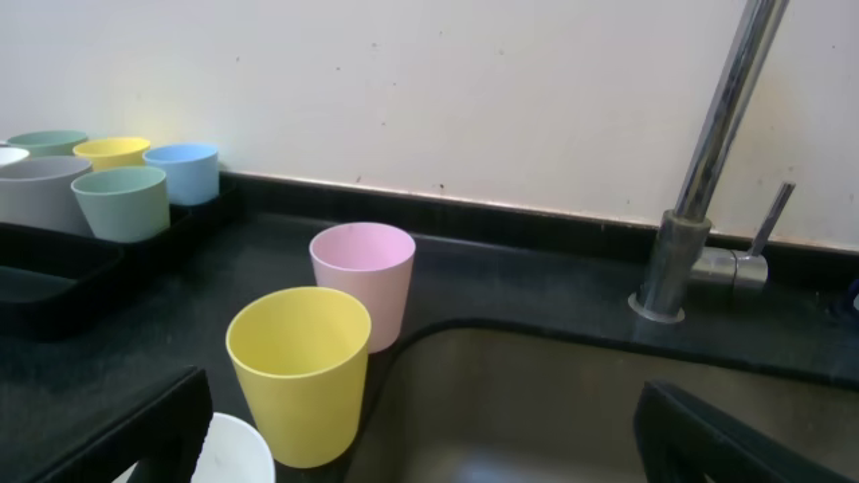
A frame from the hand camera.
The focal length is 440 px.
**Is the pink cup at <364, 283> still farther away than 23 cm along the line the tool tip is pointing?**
No

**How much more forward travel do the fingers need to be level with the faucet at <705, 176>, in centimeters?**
Still 25.1 cm.

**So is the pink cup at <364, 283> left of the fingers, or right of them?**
From what I can see, left.

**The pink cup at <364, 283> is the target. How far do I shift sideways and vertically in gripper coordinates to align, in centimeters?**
You'd move 4.6 cm to the left and 9.0 cm down.

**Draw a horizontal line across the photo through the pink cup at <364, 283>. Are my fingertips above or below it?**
The fingertips appear below the pink cup at <364, 283> in the photo.

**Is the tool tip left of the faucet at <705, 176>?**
Yes

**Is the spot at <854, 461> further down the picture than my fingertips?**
Yes.

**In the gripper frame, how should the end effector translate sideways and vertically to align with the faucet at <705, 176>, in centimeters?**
The in-plane displacement from the gripper axis to the faucet at <705, 176> amounts to 20.8 cm to the right and 3.8 cm down.

